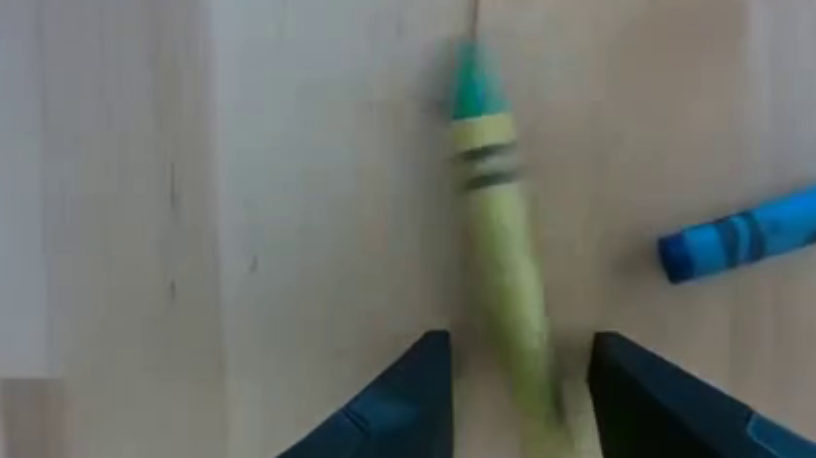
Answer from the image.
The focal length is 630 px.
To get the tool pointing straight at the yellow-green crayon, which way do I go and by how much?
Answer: left by 0.005 metres; up by 0.010 metres
